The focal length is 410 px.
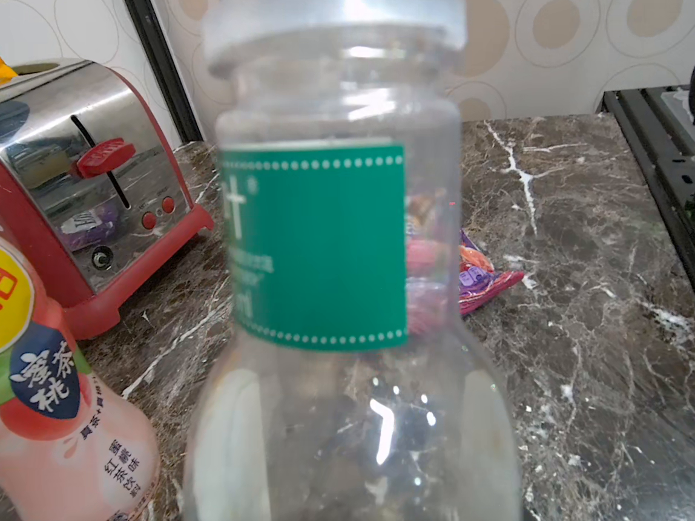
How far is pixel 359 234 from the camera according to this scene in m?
0.056

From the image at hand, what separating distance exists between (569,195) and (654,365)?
19.7 cm

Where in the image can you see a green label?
(323,244)

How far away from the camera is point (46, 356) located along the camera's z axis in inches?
7.16

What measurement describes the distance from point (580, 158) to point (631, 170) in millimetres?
51

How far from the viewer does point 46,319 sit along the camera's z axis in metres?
0.184

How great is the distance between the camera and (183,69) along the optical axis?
0.759m

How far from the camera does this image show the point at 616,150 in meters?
0.450

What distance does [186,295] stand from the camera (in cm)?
39.8

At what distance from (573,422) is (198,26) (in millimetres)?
768

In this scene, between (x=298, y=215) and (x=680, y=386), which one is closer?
(x=298, y=215)

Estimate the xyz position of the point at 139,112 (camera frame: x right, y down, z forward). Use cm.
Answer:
(-19.4, -13.0, 37.9)

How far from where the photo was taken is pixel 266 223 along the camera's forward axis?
5.9 centimetres

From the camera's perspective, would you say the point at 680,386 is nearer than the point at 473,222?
Yes

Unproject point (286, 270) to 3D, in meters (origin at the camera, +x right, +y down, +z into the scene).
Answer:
(-0.009, 0.001, 0.060)

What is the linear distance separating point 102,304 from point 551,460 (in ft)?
1.152

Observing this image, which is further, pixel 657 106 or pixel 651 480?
pixel 657 106

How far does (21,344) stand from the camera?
0.172m
